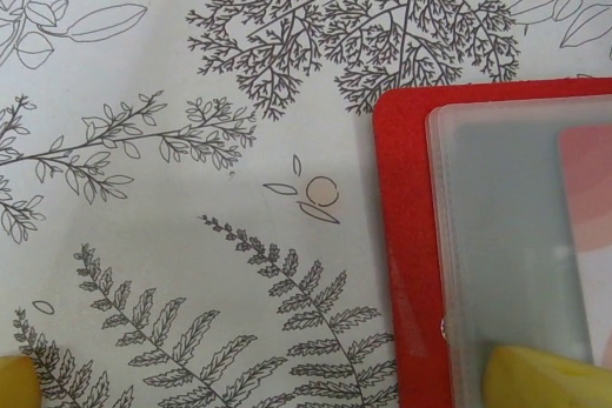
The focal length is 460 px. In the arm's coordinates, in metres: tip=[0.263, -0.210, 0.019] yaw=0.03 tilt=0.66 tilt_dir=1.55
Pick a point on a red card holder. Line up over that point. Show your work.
Red card holder: at (401, 112)
Spot straight below the gripper: (259, 371)
Gap right in the picture ≈ 0.034 m
Gap up in the picture ≈ 0.057 m
Picture right, in the arm's axes = (cos(yaw), sin(yaw)) = (cos(0.03), sin(0.03)) = (1.000, 0.030)
Picture up, in the arm's axes = (-sin(yaw), cos(yaw)) = (-0.030, 1.000)
Move = gap right × picture right + gap up × picture up = 0.034 × (1.000, 0.030) + 0.057 × (-0.030, 1.000) = (0.032, 0.058) m
Goal = tip + move = (0.263, -0.210) + (0.032, 0.058) = (0.295, -0.152) m
Distance to move = √(0.032² + 0.058²) = 0.066 m
Lined up already (within 0.02 m)? 0.066 ≥ 0.02, so no
